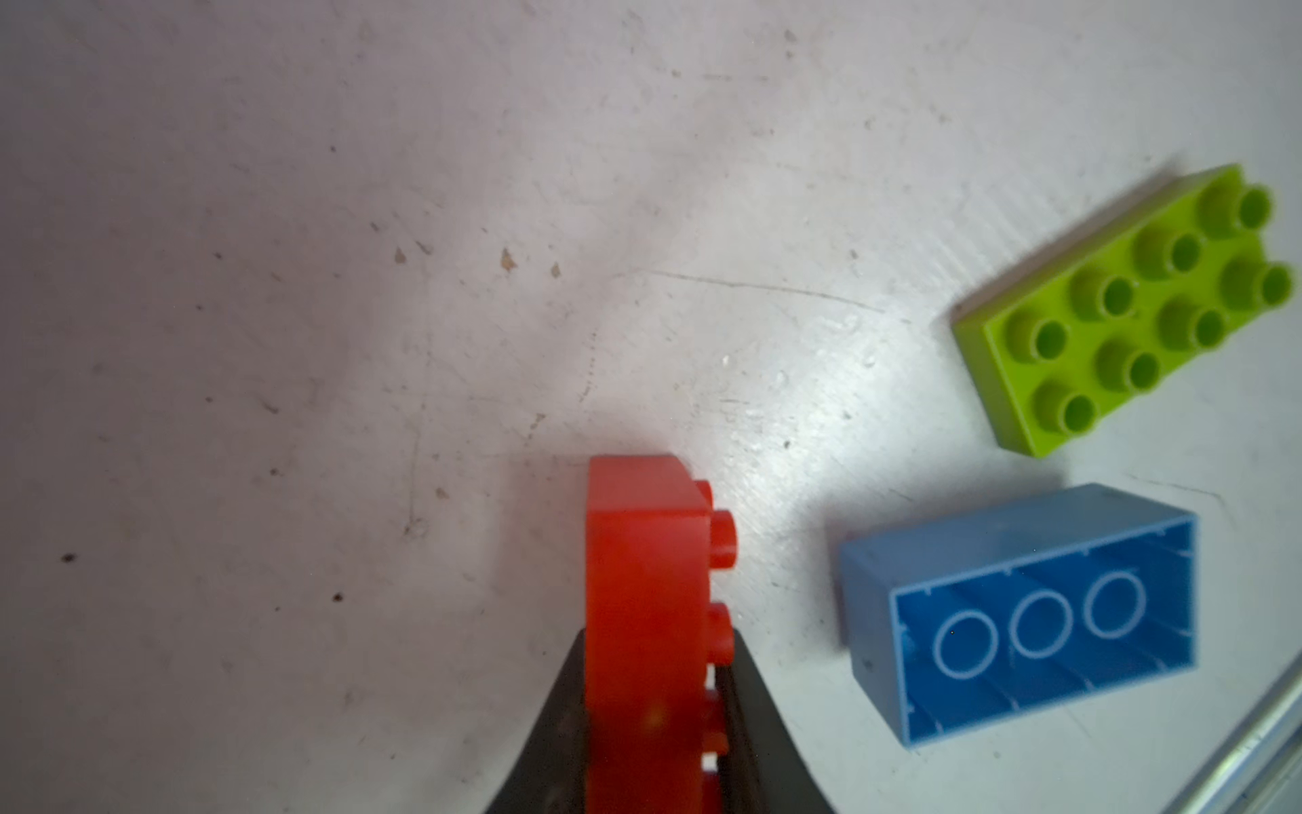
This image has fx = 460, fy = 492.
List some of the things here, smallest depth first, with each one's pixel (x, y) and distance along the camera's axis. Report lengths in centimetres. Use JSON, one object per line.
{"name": "blue toy brick", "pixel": [958, 623], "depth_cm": 9.2}
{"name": "green toy brick", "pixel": [1096, 328], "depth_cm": 9.6}

